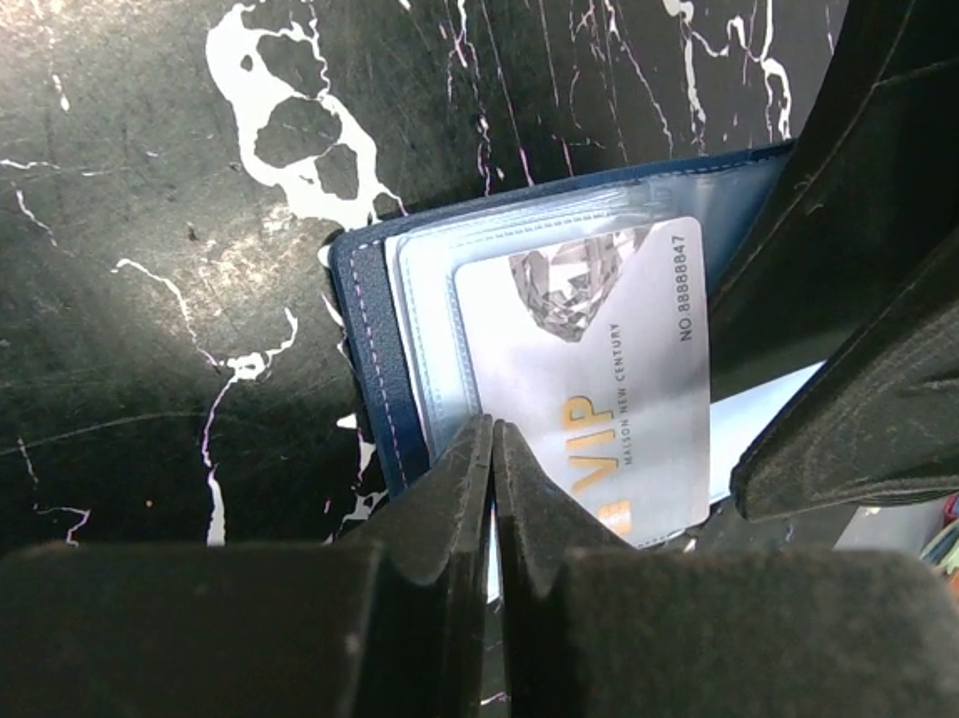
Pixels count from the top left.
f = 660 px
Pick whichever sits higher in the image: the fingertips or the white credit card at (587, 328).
the white credit card at (587, 328)
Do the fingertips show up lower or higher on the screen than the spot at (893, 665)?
higher
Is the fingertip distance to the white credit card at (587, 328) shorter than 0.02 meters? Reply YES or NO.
NO
